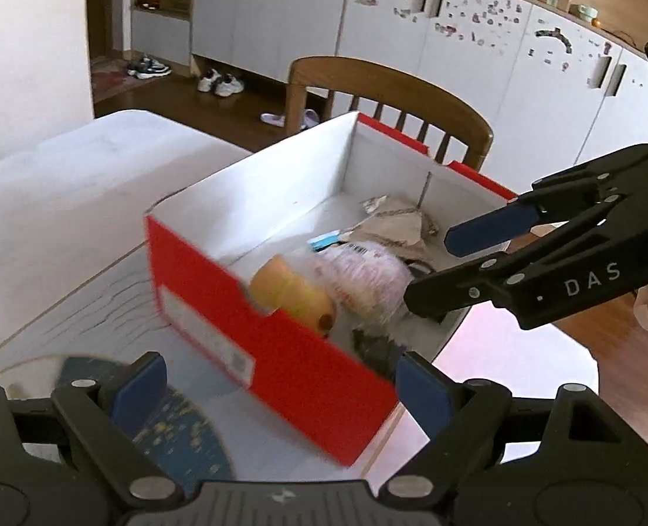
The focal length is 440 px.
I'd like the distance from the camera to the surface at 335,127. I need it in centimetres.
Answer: Around 44.0 centimetres.
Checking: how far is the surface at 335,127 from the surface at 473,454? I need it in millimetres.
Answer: ~409 millimetres
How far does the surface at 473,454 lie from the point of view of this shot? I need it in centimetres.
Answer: About 7.0 centimetres.
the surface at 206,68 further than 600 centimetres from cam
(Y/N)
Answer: N
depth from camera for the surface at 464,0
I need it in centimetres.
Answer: Approximately 153.4 centimetres.
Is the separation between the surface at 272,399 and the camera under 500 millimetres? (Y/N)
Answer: Y
